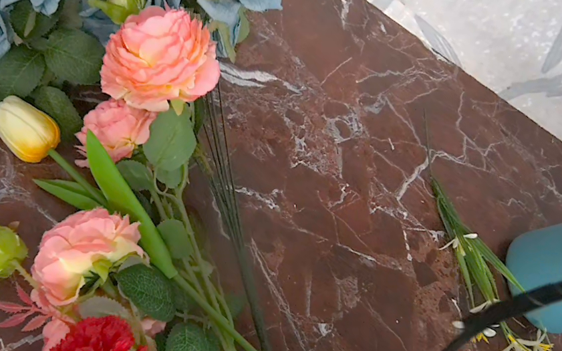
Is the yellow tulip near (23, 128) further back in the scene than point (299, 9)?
No.
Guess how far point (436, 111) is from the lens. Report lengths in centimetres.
Roughly 54 cm.
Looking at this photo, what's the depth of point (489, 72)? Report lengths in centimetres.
The depth is 61 cm.
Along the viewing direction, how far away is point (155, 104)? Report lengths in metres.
It's roughly 0.28 m from the lens.
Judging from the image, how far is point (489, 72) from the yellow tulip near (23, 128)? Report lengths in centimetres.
~55 cm
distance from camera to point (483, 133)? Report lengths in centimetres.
It's about 57 cm away.
